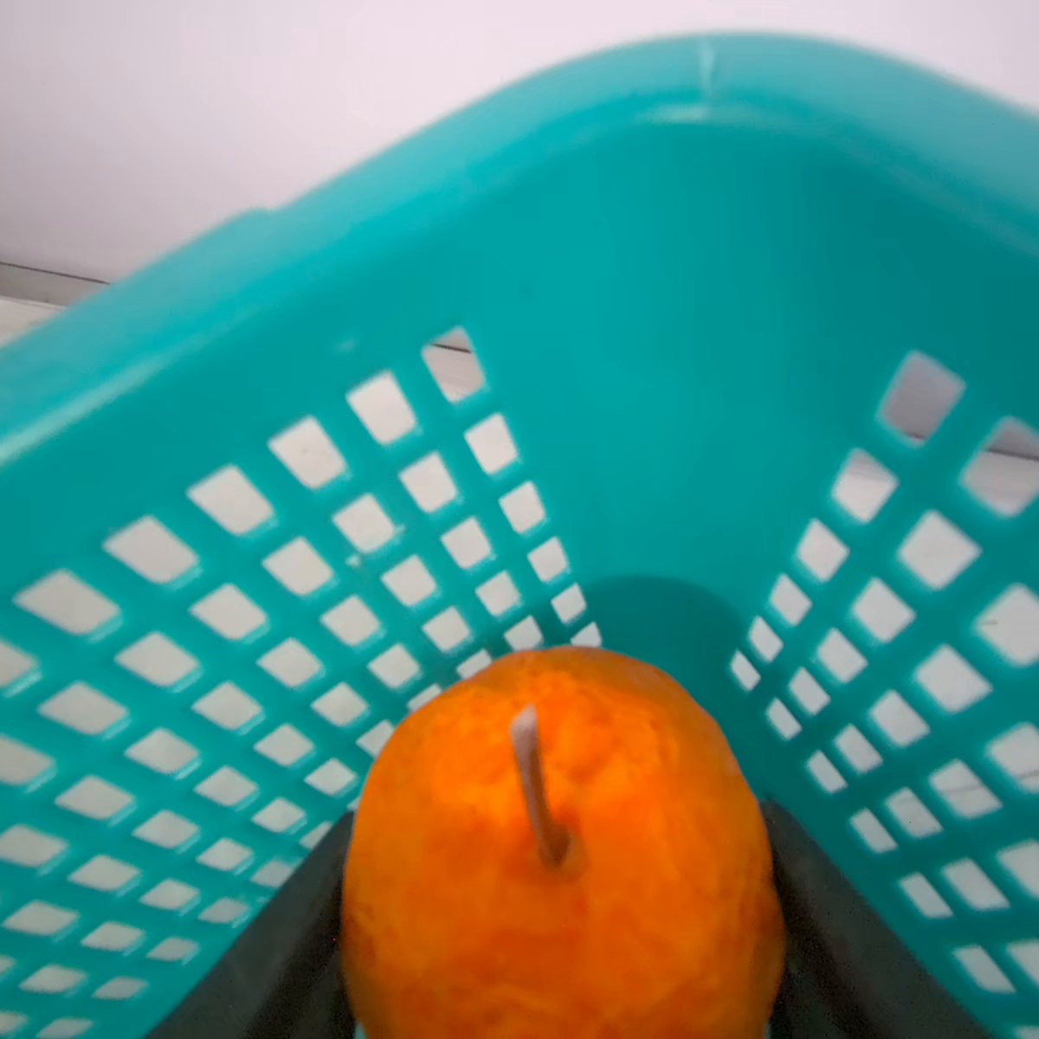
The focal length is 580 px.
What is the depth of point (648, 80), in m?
0.06
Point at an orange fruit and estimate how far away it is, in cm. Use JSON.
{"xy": [629, 943], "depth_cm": 6.2}
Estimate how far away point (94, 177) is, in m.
0.23
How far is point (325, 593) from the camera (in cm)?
8.8
